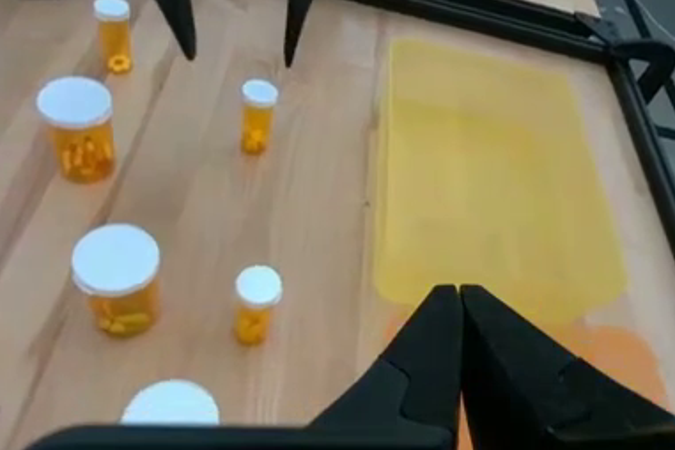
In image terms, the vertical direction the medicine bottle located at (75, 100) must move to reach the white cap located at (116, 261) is down.
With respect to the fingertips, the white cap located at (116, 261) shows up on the left side of the frame.
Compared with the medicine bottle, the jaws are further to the right in the image.
